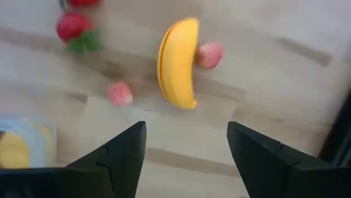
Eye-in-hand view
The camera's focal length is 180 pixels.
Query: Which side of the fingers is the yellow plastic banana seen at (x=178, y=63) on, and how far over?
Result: 0.3 inches to the left
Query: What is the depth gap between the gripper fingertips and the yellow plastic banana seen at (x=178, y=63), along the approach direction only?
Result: 3.1 inches
